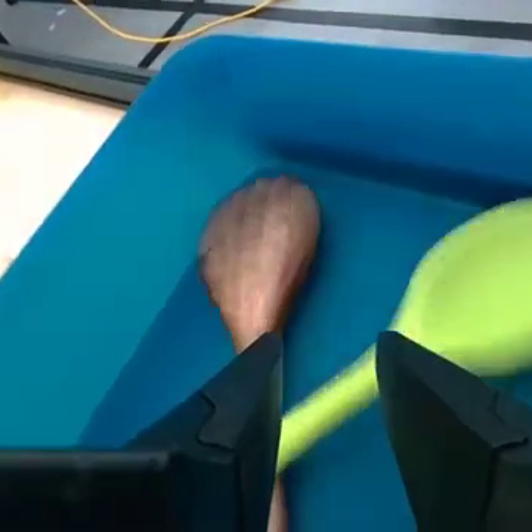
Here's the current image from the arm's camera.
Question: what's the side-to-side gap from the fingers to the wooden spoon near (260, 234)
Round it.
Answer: Maybe 2cm left.

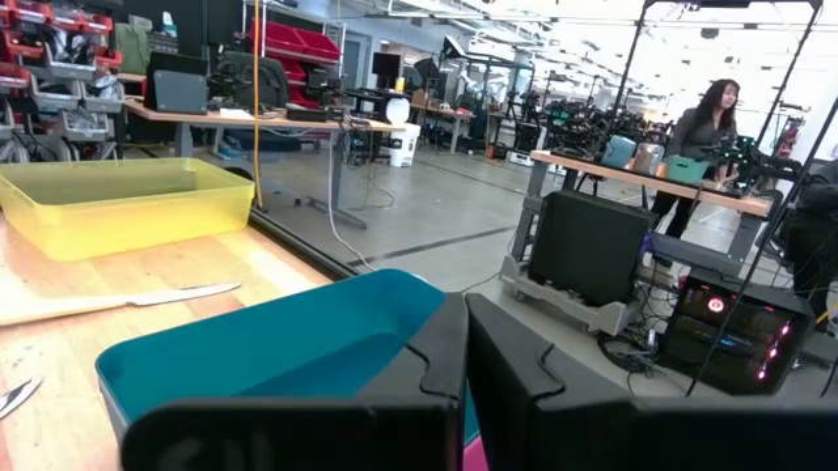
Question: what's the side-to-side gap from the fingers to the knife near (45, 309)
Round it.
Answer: Maybe 34cm left.

